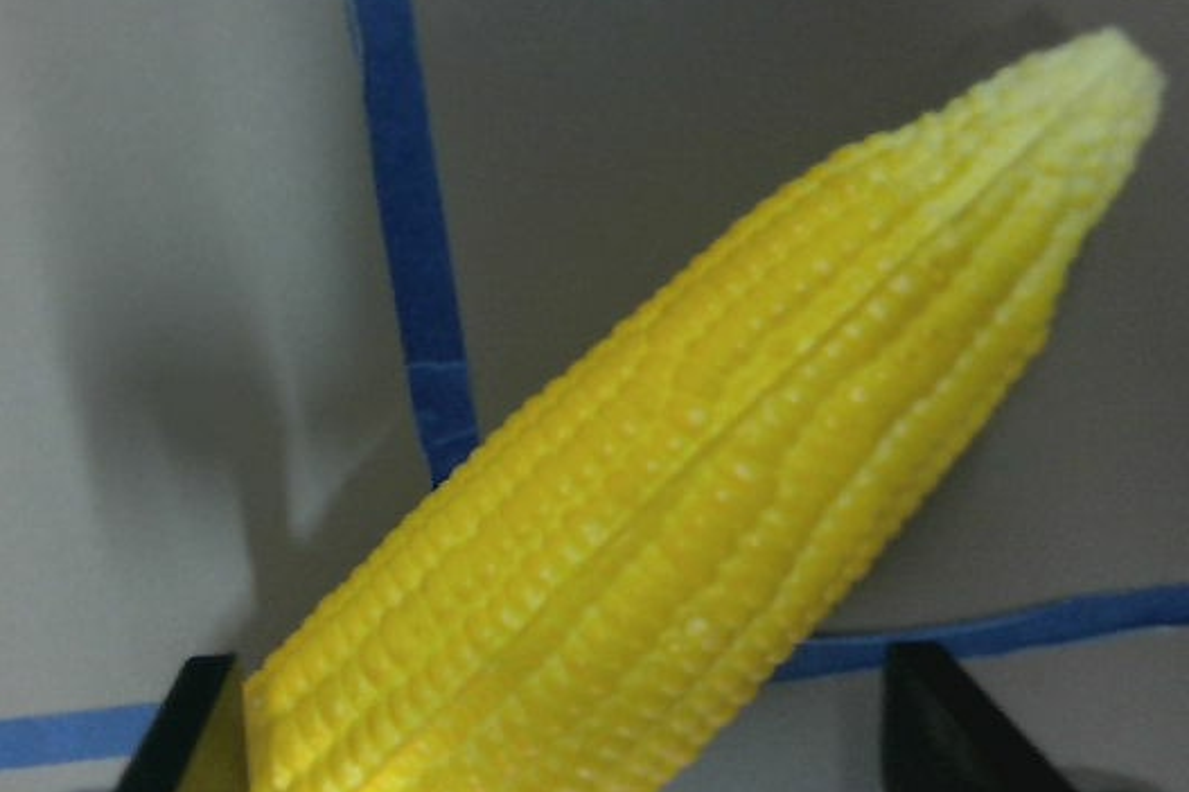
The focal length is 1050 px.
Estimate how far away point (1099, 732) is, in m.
0.185
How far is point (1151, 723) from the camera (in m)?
0.185
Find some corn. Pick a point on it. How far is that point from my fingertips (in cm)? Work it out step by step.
Where the fingertips would meet: pixel (554, 672), depth: about 16.0 cm
Corn: pixel (585, 603), depth: about 13.6 cm
Ahead = object depth - fingertip depth = 13.6 - 16.0 = -2.4 cm
Right of the fingertips: about 0.2 cm
Down from the fingertips: about -1.8 cm
Distance = sqrt(ahead^2 + right^2 + down^2) = sqrt((-2.4)^2 + 0.2^2 + (-1.8)^2) = 3.0 cm
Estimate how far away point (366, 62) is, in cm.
16.3
